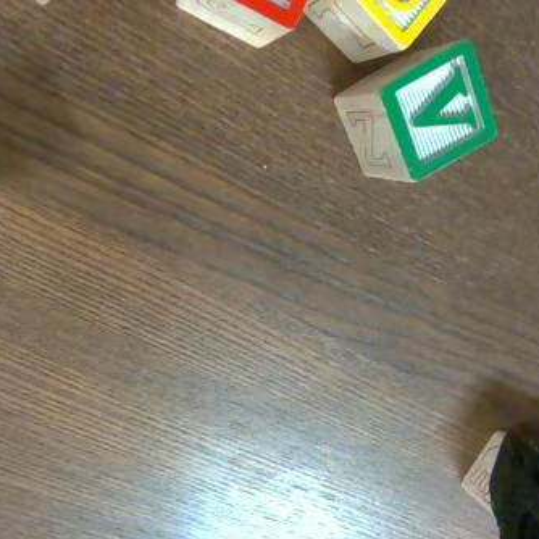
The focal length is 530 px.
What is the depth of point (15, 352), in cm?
17.8
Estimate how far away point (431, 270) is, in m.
0.197
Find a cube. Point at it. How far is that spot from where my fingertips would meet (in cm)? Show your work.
Where the fingertips would meet: pixel (197, 476), depth ≈ 9.5 cm
Cube: pixel (415, 112), depth ≈ 14.8 cm
Forward = object depth − fingertip depth = 14.8 − 9.5 = 5.3 cm
Right of the fingertips ≈ 6.1 cm
Down from the fingertips ≈ -8.5 cm
Total distance = √(forward² + right² + down²) = √(5.3² + 6.1² + (-8.5)²) = 11.7 cm
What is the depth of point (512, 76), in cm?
18.2
